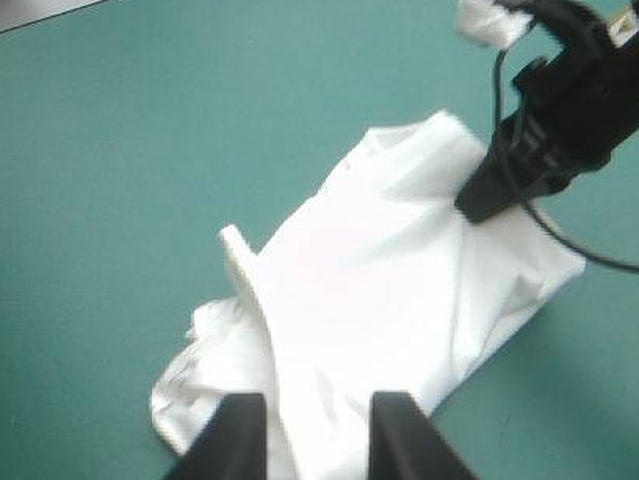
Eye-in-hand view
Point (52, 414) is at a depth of 47.2 centimeters.
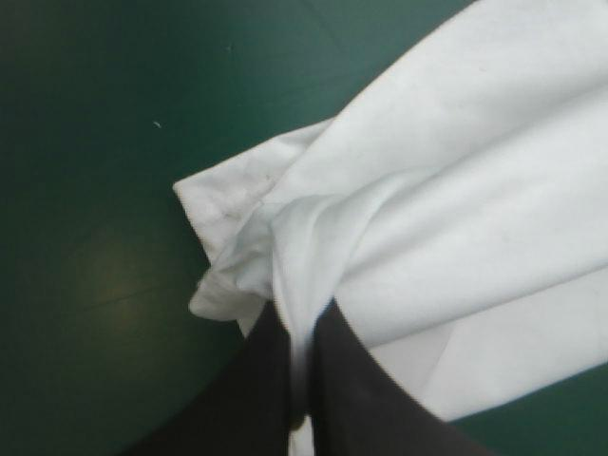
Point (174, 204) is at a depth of 20.6 centimeters.
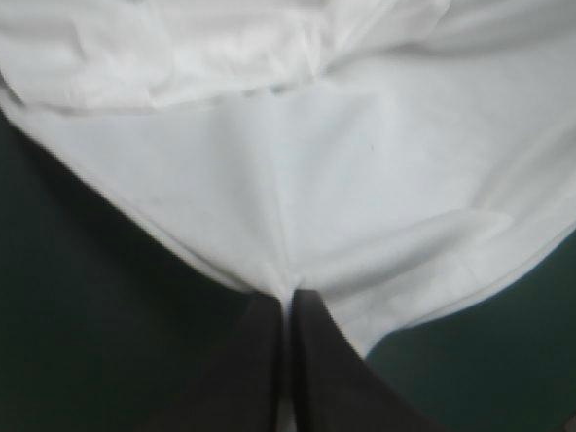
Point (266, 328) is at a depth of 9.6 centimeters.
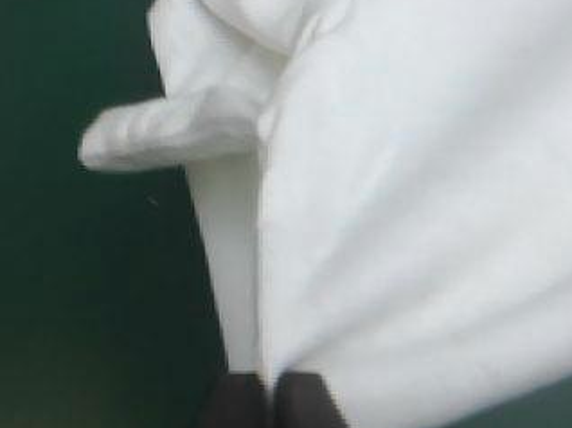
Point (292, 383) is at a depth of 11.1 centimeters.
